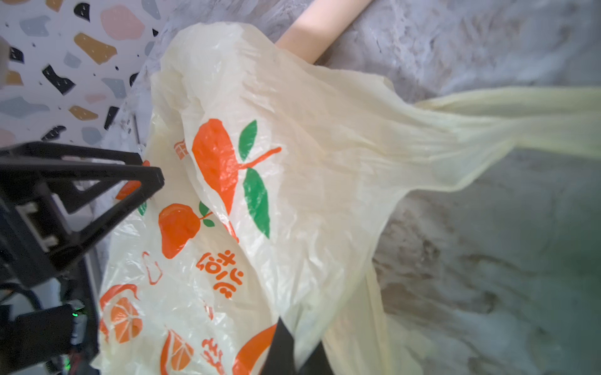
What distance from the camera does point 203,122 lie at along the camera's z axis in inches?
5.30

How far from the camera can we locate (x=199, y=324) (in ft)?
0.49

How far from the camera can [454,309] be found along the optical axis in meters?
0.13

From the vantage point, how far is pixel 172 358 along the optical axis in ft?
0.53

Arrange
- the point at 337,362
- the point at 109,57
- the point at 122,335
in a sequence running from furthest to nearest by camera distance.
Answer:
the point at 109,57
the point at 122,335
the point at 337,362

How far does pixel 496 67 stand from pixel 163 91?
26.9 cm

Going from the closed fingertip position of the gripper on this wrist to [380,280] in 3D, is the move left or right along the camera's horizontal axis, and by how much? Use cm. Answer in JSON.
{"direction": "right", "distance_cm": 6.0}

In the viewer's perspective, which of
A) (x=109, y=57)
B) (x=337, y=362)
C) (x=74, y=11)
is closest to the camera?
(x=337, y=362)

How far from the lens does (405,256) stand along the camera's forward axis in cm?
14.2

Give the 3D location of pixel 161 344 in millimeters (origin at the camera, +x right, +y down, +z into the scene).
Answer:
(-110, 122, 172)

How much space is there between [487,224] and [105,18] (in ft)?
1.93

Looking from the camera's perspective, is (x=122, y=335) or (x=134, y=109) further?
(x=134, y=109)

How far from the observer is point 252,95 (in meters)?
0.11

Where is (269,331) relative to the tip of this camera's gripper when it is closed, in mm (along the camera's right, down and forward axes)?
(-15, 35, 38)

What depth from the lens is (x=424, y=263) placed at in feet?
0.45

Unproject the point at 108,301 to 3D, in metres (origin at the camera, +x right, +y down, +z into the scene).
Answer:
(-0.191, 0.110, 0.214)

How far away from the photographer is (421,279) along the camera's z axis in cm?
13.6

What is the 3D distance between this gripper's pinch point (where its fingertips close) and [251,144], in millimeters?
75

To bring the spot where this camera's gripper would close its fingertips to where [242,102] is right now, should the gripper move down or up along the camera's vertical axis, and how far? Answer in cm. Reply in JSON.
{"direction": "up", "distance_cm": 9.2}

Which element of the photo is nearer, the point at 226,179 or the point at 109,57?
the point at 226,179

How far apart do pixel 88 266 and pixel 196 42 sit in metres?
0.39

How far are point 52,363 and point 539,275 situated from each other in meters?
0.61

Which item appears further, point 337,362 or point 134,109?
point 134,109

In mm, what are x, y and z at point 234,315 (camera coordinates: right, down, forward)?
(-40, 79, 138)

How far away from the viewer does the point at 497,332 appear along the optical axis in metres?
0.12

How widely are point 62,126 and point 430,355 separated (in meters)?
0.65

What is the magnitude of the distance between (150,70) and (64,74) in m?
0.16
